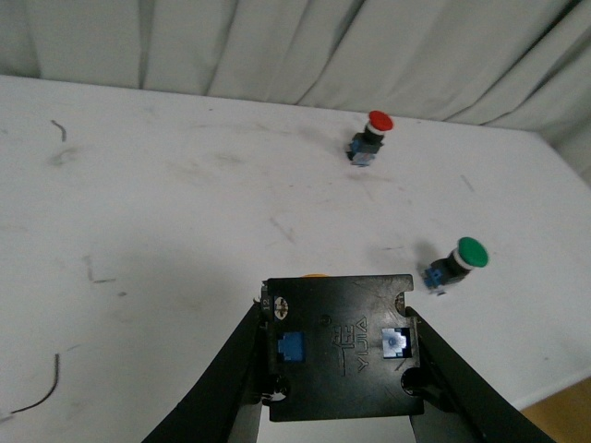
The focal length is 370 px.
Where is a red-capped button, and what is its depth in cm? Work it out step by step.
Location: (380, 120)
Edges: (371, 111), (389, 129)
Span in the image = √((389 - 371)² + (129 - 111)²) = 25 px
Physical span ≈ 3.5 cm
Depth = focal length · physical span / span in the image = 370 · 3.5 / 25 = 51.8 cm
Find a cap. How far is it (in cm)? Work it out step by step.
Location: (473, 253)
Edges: (459, 239), (485, 265)
Span in the image = √((485 - 459)² + (265 - 239)²) = 37 px
Physical span ≈ 3.8 cm
Depth = focal length · physical span / span in the image = 370 · 3.8 / 37 = 38.0 cm
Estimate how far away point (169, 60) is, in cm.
44.5
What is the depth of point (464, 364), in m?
0.075
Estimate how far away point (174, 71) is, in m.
0.464
